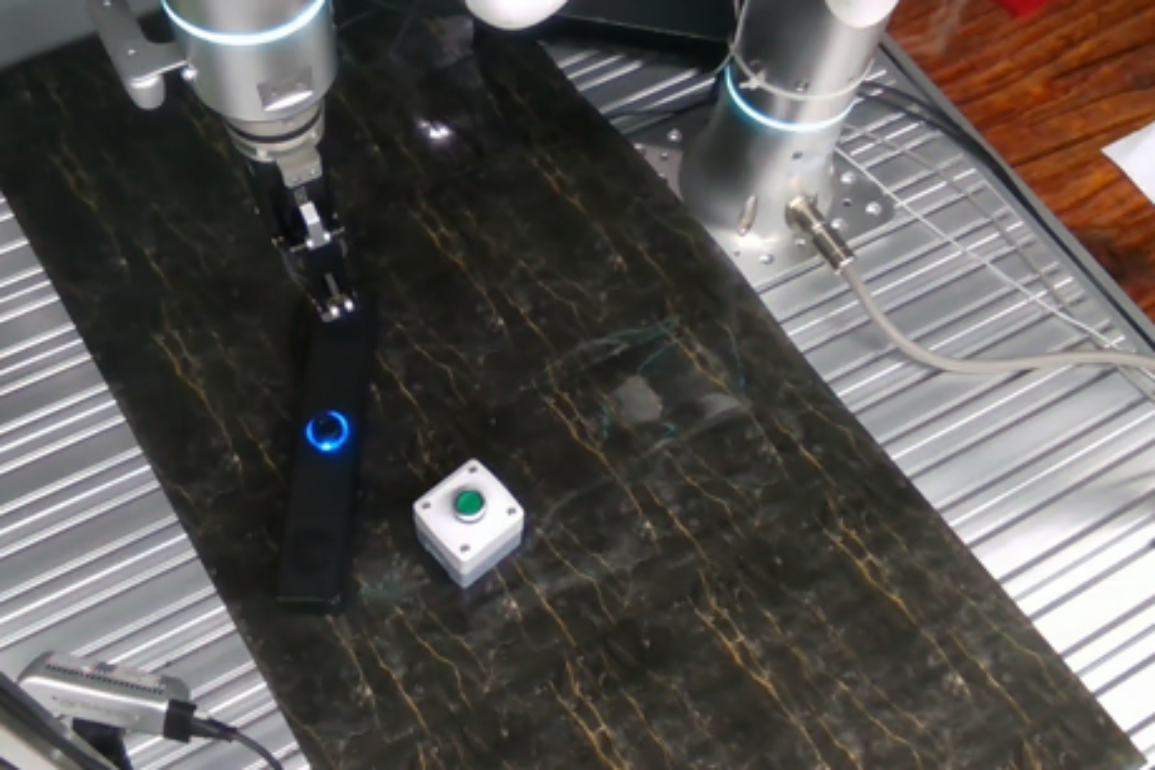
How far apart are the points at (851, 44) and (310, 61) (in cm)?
50.9
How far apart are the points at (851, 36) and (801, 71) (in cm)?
5.3
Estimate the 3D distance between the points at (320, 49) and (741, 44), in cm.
48.1
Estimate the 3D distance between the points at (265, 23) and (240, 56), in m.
0.031
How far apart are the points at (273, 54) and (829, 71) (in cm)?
53.8
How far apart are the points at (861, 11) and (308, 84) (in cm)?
49.1
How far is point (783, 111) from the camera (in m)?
1.065
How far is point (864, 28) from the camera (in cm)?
98.1
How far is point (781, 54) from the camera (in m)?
1.013
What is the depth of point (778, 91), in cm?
104.7
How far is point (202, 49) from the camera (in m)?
0.697
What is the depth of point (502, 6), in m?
0.636
